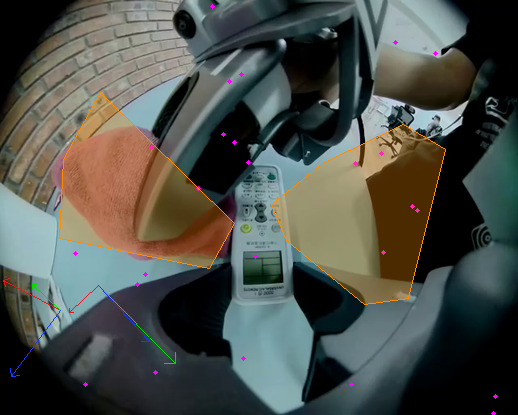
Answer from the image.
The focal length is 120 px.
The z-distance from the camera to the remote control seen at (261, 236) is 7.7 cm.
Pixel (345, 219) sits 13.1 cm from the camera.
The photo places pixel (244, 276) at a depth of 6.6 cm.
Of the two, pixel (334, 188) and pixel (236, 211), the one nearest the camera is pixel (236, 211).
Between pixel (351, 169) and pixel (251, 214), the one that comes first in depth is pixel (251, 214).
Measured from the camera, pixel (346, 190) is 15.2 cm away.
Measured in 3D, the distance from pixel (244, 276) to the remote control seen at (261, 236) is 2.7 cm.
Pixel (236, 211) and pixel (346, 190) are 15.4 cm apart.
